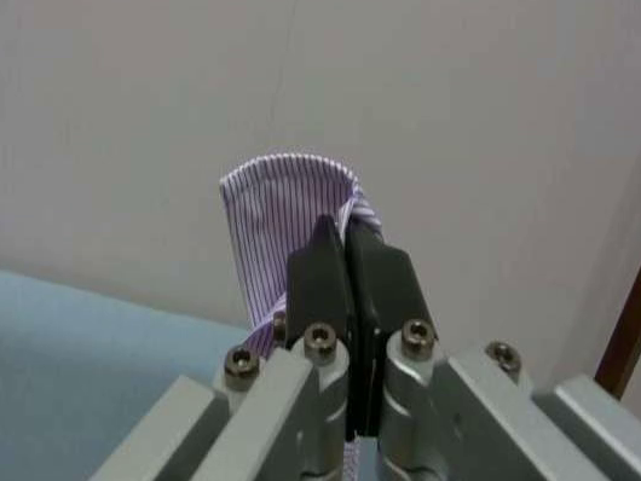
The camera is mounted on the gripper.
Input: Work out how far the spot at (x=313, y=140) is from the camera's viewpoint.
Output: 65.1 centimeters.
Input: Camera-to-spot at (x=391, y=214) range?
Output: 71.2 centimeters.
Input: What's the depth to the spot at (x=413, y=184)?
Output: 70.3 centimeters.
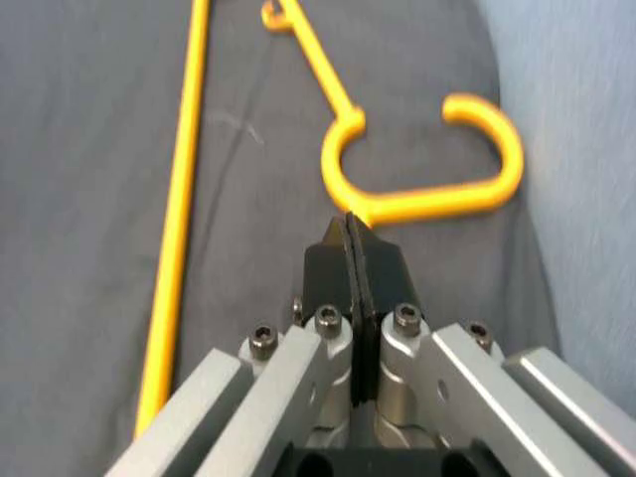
Input: Work out how far the spot at (x=380, y=274) is from the camera's viewpoint.
Output: 10.7 centimeters.
Input: Camera-to-spot at (x=151, y=407) range?
Output: 15.7 centimeters.
Input: What's the depth to the spot at (x=192, y=458)?
Output: 6.2 centimeters.
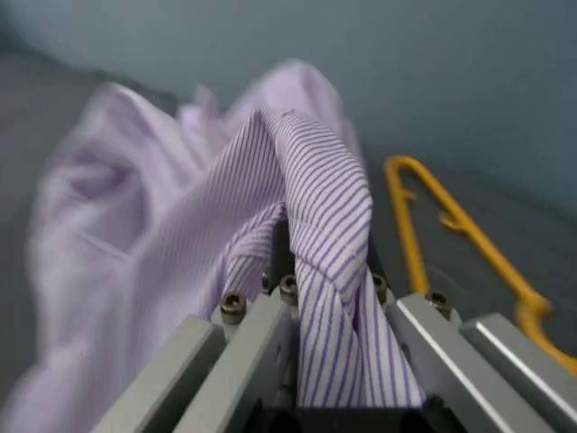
Input: Work out how far the spot at (x=421, y=223) is from the camera's viewpoint.
Output: 35.5 centimeters.
Input: Camera-to-spot at (x=392, y=149) range?
Output: 48.8 centimeters.
Input: What's the depth to the spot at (x=444, y=220)?
Output: 35.3 centimeters.
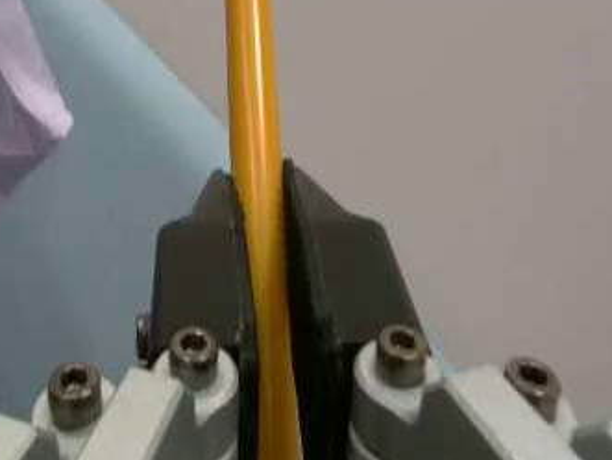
Input: Work out how far the spot at (x=272, y=268) is from the camera's viewpoint.
Output: 12.6 centimeters.
Input: Camera-to-spot at (x=514, y=255) range?
Output: 71.0 centimeters.
Input: What's the depth to the spot at (x=535, y=71)?
Output: 70.0 centimeters.
